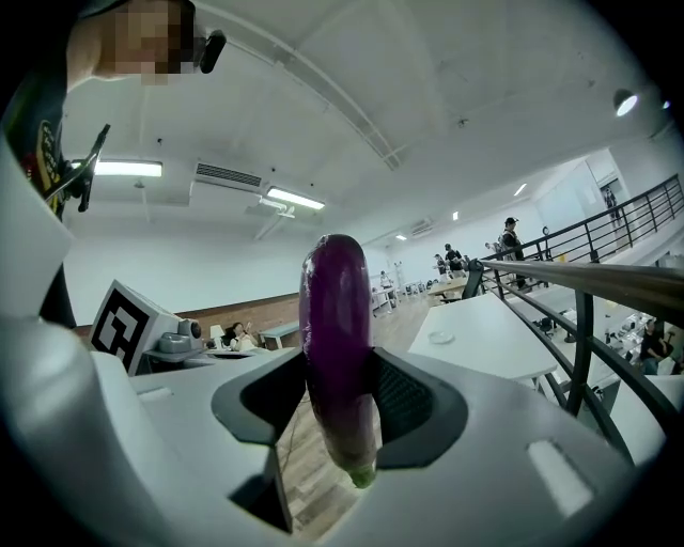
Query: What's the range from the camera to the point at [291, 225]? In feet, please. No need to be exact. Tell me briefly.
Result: The point at [291, 225] sits about 13 feet away.
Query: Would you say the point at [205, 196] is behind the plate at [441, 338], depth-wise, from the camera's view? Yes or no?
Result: yes
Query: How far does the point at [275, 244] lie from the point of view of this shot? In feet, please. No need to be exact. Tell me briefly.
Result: Roughly 13 feet from the viewpoint.
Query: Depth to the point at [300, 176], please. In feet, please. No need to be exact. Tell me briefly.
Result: 9 feet.
